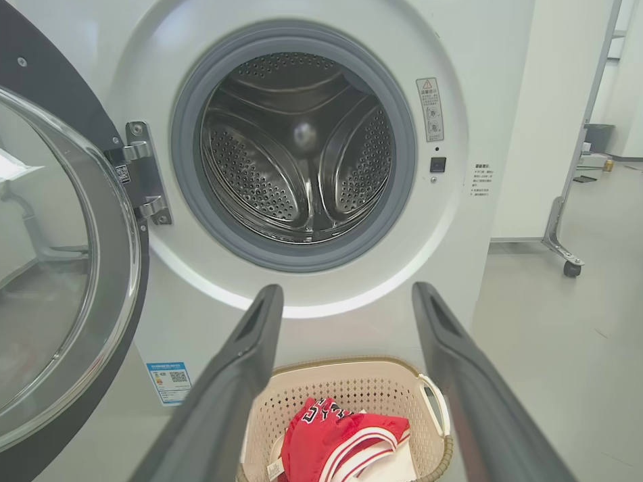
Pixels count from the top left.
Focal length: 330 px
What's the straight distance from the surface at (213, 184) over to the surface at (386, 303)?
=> 31.8 centimeters.
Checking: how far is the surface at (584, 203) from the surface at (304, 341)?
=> 177.7 centimeters.
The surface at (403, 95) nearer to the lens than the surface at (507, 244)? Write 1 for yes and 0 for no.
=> 1
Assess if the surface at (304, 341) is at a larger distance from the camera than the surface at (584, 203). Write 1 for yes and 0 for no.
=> 0
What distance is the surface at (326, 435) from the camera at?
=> 45.9 centimeters.
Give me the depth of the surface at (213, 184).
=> 48.9 centimeters.
